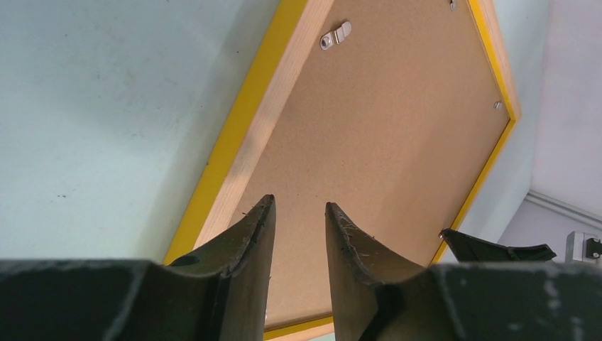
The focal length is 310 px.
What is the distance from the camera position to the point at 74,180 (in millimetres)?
122

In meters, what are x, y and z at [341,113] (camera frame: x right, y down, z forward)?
(0.026, -0.039, 0.204)

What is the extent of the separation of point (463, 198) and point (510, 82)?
182 mm

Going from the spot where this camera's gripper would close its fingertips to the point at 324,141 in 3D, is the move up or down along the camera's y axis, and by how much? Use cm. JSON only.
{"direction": "up", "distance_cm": 3.8}

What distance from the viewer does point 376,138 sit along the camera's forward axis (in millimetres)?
245

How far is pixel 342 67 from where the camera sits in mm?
187

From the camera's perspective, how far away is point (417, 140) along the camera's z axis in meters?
0.291

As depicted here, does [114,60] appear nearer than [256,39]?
Yes

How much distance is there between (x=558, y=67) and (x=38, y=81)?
60.8 cm

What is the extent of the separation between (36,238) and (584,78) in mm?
641

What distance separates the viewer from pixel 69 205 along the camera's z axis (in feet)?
0.408

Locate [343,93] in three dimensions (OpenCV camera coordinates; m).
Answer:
(0.027, -0.051, 0.198)

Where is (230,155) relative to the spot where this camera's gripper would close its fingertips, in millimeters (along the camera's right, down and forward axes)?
(-34, -26, 1)

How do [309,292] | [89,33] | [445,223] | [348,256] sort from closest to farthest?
[348,256], [89,33], [309,292], [445,223]

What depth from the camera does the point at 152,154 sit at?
0.138m

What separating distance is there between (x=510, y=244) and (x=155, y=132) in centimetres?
106.9

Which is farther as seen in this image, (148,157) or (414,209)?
(414,209)

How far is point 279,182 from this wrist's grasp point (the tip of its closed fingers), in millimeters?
44

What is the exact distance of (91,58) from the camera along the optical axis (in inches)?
4.34

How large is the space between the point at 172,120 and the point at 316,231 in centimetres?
14.3

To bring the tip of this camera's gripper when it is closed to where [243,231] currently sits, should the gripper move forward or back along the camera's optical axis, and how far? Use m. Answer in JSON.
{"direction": "back", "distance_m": 0.048}

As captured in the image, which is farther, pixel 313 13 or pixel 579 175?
pixel 579 175

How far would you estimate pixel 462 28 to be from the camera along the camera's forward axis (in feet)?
0.861

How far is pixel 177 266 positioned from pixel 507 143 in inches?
23.34

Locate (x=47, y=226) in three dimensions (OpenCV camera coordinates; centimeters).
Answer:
(-10.3, 2.2, 12.2)

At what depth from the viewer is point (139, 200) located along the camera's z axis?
0.143m

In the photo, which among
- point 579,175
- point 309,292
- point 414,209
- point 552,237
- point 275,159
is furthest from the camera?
point 552,237
